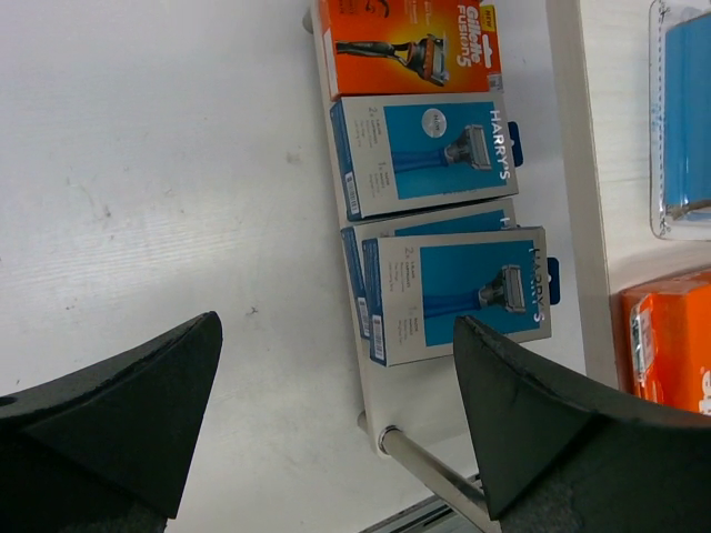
Relative to the camera, the surface at (x=490, y=250) sits at a depth of 0.418m.
Seen from the camera, of the surface at (x=159, y=415) and the surface at (x=557, y=454) the further one is the surface at (x=159, y=415).
Of the surface at (x=139, y=379) and the surface at (x=418, y=331), the shallower in depth is the surface at (x=139, y=379).
Given the surface at (x=403, y=223) and the surface at (x=306, y=192), the farther one from the lens is the surface at (x=306, y=192).
